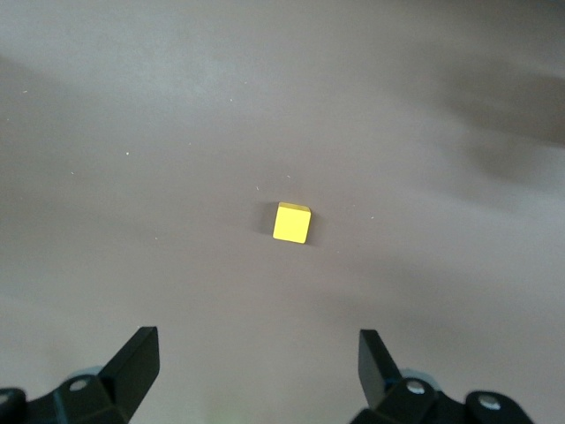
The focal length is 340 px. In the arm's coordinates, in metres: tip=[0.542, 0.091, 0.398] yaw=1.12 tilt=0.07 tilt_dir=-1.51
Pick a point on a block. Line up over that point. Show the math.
Block: pixel (292, 223)
Where the gripper would land: (289, 217)
Gap right in the picture ≈ 0.006 m
Gap up in the picture ≈ -0.009 m
Picture right, in the arm's axes = (cos(yaw), sin(yaw)) = (cos(1.12), sin(1.12)) = (0.436, 0.900)
Picture up, in the arm's axes = (-sin(yaw), cos(yaw)) = (-0.900, 0.436)
Move = gap right × picture right + gap up × picture up = 0.006 × (0.436, 0.900) + (-0.009) × (-0.900, 0.436) = (0.011, 0.001) m
Target = tip + move = (0.542, 0.091) + (0.011, 0.001) = (0.553, 0.092) m
Length of the move = √(0.011² + 0.001²) = 0.011 m
Lined up already (within 0.02 m)? 0.011 < 0.02, so yes
